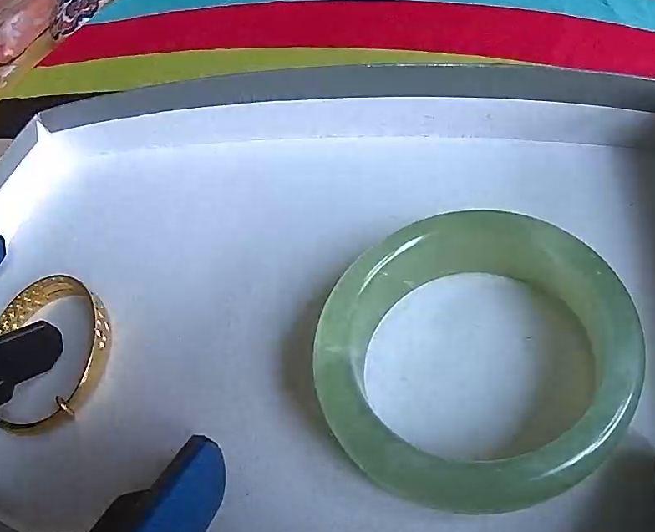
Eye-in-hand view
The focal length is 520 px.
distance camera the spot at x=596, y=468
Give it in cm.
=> around 10.0 cm
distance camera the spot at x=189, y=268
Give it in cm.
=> around 16.9 cm
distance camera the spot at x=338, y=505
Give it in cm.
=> around 11.1 cm
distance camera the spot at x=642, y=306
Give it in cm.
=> around 12.1 cm
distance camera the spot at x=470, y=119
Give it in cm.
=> around 17.1 cm
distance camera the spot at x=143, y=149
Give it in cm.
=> around 21.9 cm
